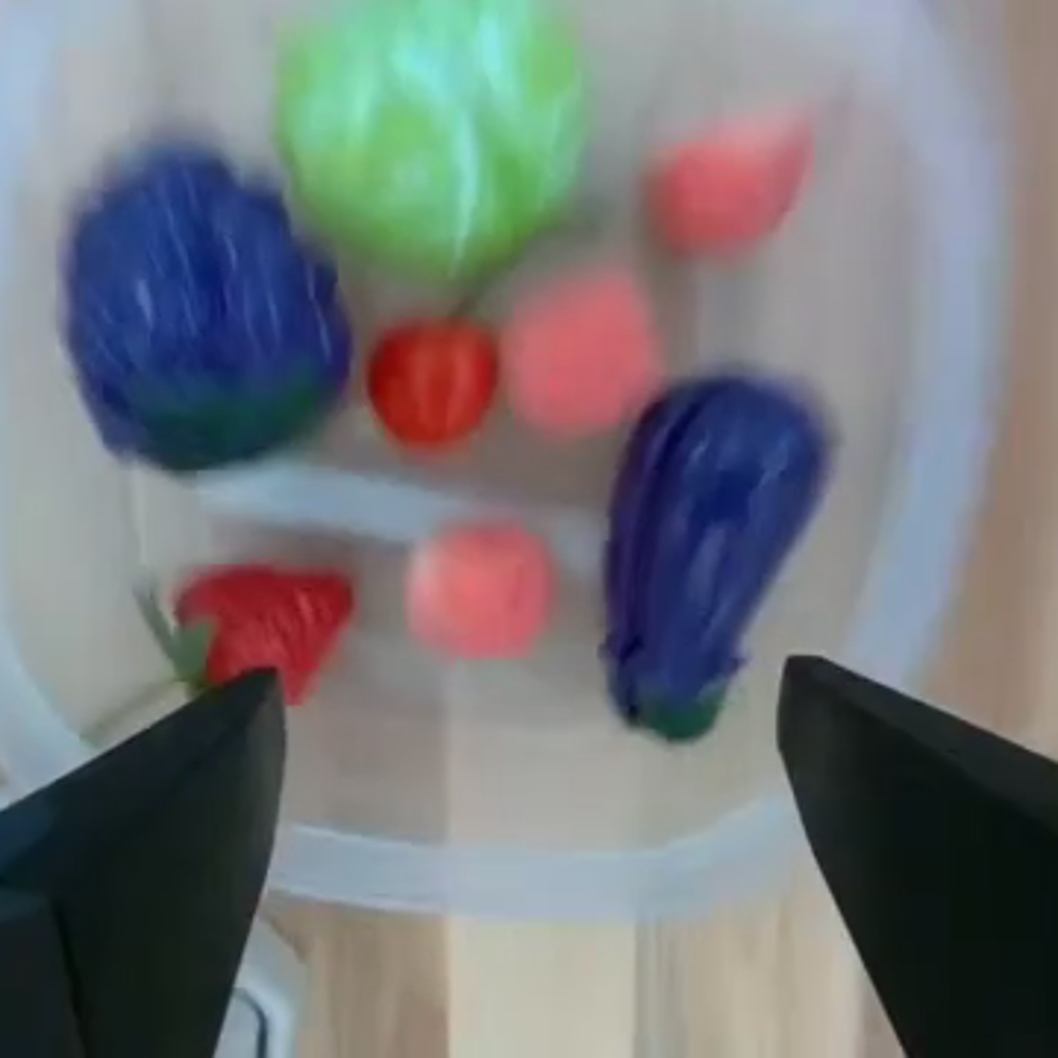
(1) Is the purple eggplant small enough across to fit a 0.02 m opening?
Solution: No
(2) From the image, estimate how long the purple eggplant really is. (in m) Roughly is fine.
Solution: 0.07
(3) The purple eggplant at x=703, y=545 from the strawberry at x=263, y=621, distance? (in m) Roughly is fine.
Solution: 0.08
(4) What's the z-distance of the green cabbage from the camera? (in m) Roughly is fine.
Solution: 0.14
